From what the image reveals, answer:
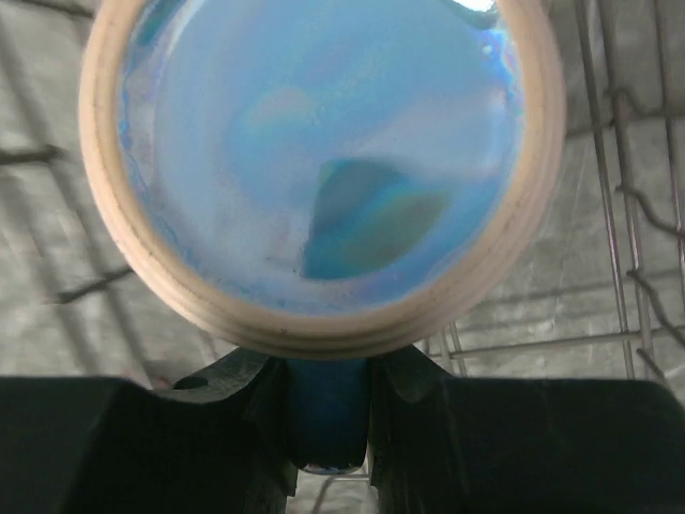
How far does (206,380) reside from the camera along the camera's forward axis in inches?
3.01

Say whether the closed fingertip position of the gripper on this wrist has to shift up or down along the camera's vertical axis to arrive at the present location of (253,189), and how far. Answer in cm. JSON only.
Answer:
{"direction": "up", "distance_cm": 3.2}

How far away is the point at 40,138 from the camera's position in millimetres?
318

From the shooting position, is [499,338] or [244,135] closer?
[244,135]

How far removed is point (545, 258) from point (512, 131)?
0.20 m

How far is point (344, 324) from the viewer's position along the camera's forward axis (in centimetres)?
8.1

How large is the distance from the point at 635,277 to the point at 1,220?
1.568 feet

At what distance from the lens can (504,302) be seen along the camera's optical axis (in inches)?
10.47

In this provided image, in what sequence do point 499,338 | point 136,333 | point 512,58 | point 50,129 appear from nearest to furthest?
1. point 512,58
2. point 499,338
3. point 50,129
4. point 136,333

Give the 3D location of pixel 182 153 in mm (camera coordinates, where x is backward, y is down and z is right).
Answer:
(-86, -21, -34)

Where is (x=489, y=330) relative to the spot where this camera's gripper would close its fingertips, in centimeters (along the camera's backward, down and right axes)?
(-12.5, 3.1, 9.6)

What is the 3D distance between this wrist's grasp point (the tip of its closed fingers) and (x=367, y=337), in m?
0.07

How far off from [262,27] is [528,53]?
0.05 meters

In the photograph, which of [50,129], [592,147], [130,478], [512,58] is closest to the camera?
[130,478]

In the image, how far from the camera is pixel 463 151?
81mm

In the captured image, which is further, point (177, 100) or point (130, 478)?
point (177, 100)

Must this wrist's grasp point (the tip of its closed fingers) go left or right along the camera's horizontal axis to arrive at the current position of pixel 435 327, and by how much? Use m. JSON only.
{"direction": "right", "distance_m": 0.021}

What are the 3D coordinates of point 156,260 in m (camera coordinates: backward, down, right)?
(-0.082, 0.001, -0.038)

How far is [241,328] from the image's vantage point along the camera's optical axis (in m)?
0.08

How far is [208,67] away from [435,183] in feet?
0.17

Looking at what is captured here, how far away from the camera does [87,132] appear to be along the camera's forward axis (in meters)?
0.08

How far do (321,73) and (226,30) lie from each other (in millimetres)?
20

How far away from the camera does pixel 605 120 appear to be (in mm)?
221

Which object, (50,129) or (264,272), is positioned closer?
(264,272)

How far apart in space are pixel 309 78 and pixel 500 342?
237 mm

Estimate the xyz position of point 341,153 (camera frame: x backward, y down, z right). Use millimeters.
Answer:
(-83, -20, -2)

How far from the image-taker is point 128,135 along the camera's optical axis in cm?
8.3
